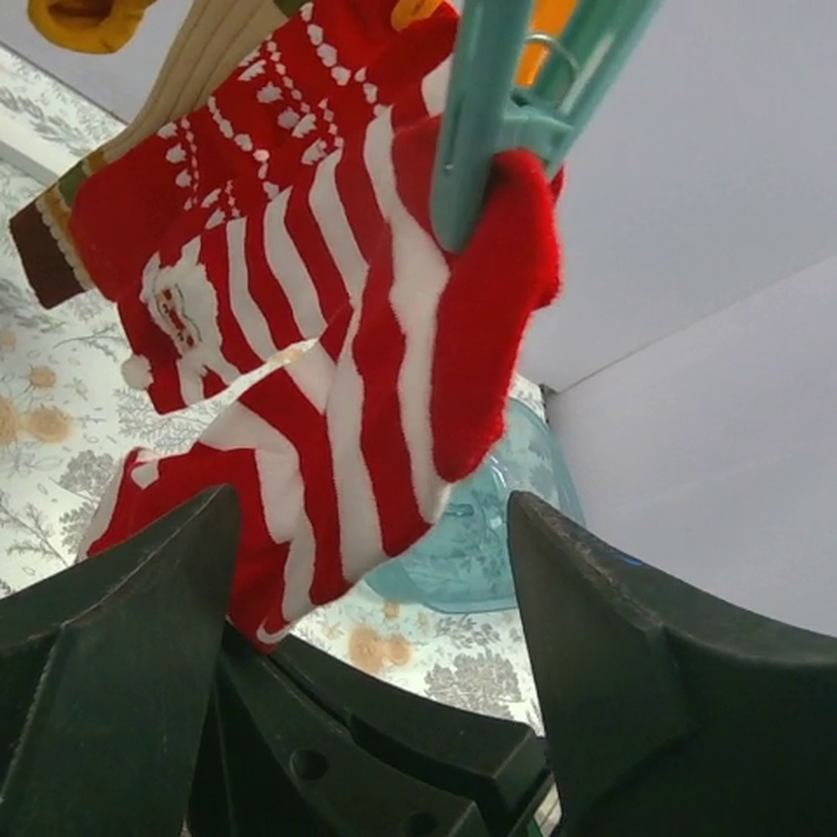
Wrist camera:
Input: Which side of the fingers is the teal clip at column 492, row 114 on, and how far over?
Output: 19 millimetres right
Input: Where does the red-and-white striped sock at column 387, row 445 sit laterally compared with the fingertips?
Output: 4 millimetres right
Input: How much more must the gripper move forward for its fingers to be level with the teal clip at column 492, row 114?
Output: 24 millimetres
